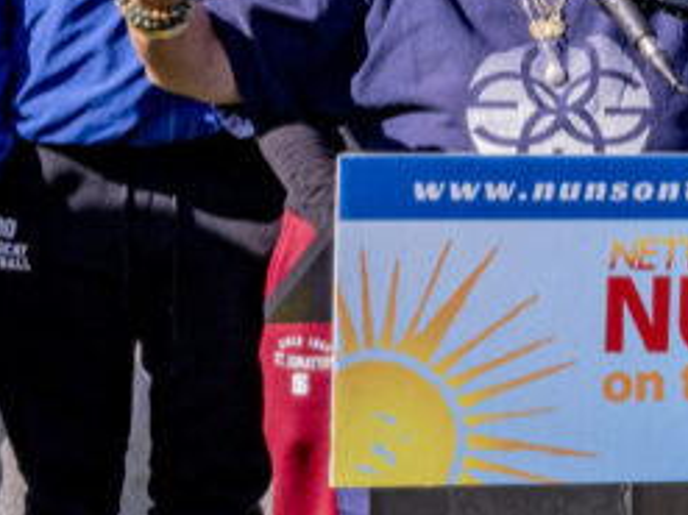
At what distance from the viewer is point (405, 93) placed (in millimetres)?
3593

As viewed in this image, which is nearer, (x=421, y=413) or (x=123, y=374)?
(x=421, y=413)

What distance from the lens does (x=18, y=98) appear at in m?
4.51

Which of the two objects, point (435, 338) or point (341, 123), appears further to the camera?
point (341, 123)

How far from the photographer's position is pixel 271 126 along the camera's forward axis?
3780 mm

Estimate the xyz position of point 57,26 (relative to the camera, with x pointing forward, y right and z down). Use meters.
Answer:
(4.46, -0.53, -0.42)

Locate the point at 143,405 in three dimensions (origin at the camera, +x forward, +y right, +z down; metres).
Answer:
(5.63, -0.46, 0.34)

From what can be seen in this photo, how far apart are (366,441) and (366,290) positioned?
17cm

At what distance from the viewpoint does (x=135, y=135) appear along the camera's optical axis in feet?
14.6

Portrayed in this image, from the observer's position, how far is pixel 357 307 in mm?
2735

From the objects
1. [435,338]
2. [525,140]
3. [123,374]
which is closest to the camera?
[435,338]

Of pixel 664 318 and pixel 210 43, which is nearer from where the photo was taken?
pixel 664 318

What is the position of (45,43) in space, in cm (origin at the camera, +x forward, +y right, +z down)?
(447, -55, -39)

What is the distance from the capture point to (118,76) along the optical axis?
4.42 m

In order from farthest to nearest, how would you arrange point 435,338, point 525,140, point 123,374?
point 123,374, point 525,140, point 435,338

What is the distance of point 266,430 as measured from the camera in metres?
4.17

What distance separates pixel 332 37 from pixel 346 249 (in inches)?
38.2

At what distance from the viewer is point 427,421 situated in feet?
9.07

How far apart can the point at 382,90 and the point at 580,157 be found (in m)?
0.88

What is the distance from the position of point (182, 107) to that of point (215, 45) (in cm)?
88

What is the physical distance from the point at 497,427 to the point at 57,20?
1916mm

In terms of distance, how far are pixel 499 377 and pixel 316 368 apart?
128cm

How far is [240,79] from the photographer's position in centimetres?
360
